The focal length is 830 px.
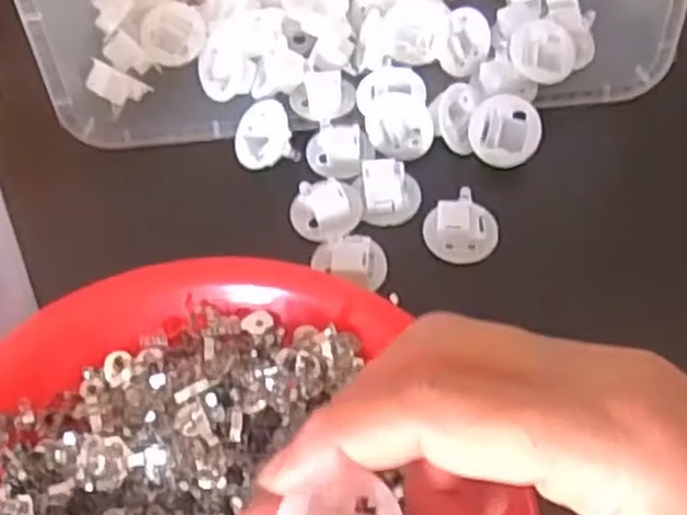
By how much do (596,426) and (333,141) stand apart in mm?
259

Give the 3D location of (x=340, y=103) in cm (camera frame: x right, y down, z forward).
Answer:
(-0.2, -7.6, 40.7)

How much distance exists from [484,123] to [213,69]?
141mm

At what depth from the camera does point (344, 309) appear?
1.092 ft

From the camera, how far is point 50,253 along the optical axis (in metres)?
0.420

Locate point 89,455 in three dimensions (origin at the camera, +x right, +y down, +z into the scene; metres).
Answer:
(-0.095, 0.074, 0.309)

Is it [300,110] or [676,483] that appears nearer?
[676,483]

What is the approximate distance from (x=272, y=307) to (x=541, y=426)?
0.187 m

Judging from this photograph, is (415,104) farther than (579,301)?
No

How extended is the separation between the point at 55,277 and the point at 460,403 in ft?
1.006

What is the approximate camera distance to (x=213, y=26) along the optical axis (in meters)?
0.417

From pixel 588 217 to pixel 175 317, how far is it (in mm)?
303

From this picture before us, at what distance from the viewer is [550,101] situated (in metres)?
0.419

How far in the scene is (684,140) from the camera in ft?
1.611

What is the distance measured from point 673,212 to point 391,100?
211mm

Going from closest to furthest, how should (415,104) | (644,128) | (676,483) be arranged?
(676,483) → (415,104) → (644,128)

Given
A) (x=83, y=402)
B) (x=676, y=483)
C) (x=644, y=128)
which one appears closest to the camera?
(x=676, y=483)

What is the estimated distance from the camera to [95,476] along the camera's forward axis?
0.305 metres

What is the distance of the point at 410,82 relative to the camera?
0.399 meters

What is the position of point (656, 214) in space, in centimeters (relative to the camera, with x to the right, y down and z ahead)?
(19.4, -2.7, 50.9)

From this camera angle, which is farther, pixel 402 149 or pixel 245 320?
pixel 402 149

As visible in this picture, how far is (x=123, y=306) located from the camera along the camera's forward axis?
13.63 inches

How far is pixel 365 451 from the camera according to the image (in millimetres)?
178
